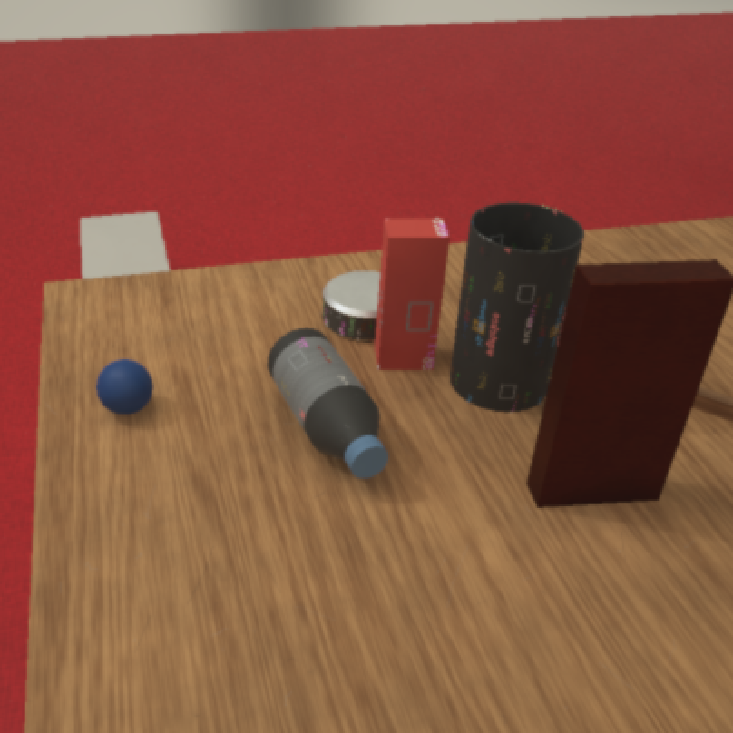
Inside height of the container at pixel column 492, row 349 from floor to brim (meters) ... 0.15
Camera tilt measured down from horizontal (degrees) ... 36
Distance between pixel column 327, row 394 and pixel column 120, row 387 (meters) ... 0.17
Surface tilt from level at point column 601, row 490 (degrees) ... 90
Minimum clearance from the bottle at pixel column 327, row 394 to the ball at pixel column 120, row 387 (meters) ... 0.10
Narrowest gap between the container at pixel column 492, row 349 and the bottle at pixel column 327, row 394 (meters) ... 0.10
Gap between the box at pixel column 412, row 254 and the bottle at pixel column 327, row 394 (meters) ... 0.05
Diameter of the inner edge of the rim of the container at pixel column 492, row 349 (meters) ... 0.08
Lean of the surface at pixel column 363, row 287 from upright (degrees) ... 90
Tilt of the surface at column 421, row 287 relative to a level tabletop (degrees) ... 90
